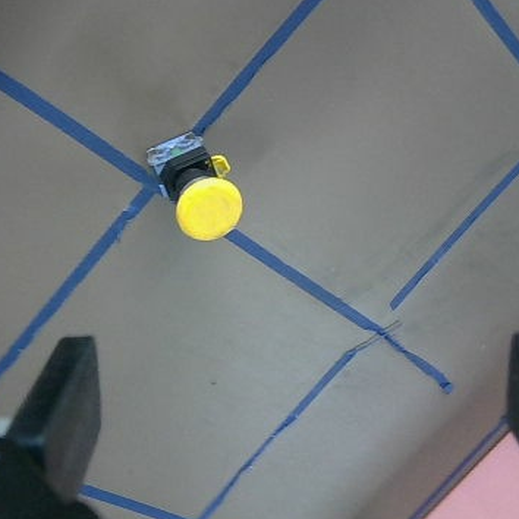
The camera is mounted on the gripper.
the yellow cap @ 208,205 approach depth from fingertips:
8.6 in
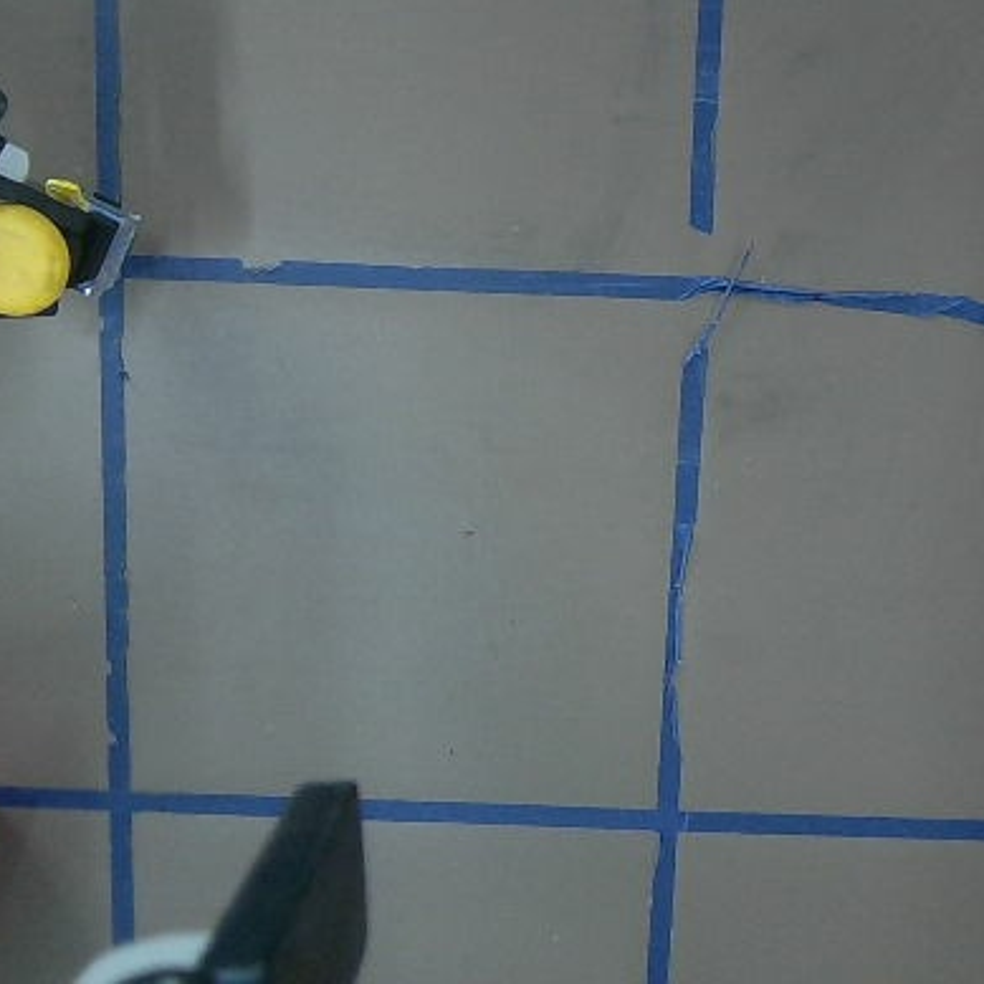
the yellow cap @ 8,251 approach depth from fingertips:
8.6 in
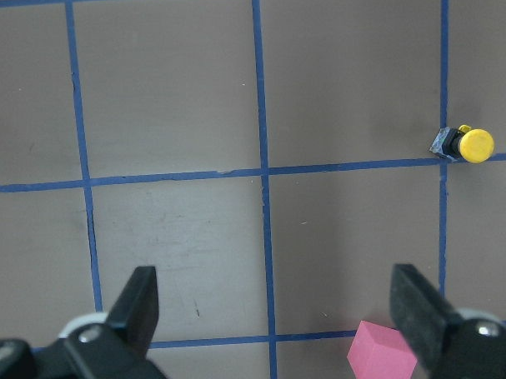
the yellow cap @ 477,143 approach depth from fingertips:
11.7 in
